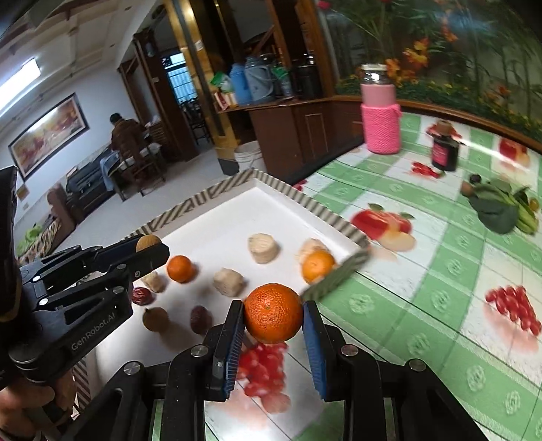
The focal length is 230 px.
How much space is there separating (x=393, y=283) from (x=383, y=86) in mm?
354

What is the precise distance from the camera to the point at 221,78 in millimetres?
1587

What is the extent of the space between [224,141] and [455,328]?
7.519 feet

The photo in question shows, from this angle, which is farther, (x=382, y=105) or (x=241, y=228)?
(x=382, y=105)

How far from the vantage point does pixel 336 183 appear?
14.16 inches

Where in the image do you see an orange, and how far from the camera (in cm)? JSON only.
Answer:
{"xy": [273, 313], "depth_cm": 10.2}

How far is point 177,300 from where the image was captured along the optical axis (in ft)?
0.738

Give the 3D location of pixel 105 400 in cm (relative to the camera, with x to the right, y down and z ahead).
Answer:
(-5.3, 5.4, 4.0)

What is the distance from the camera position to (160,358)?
0.171 m

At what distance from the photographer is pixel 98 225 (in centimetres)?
265.7

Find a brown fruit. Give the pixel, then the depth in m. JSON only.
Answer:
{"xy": [156, 318], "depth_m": 0.186}

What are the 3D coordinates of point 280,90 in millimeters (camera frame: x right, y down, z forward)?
(67, -931, 1433)

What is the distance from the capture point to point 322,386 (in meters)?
0.060

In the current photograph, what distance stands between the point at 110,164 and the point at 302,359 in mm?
3794

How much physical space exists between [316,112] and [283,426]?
1.491 m

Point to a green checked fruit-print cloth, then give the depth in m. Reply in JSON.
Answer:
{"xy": [452, 268], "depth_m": 0.182}

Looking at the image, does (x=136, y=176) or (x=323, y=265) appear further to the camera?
(x=136, y=176)

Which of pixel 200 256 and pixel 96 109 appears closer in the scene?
pixel 200 256

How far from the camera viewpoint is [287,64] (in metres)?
1.268

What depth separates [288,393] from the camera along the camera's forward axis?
0.448ft
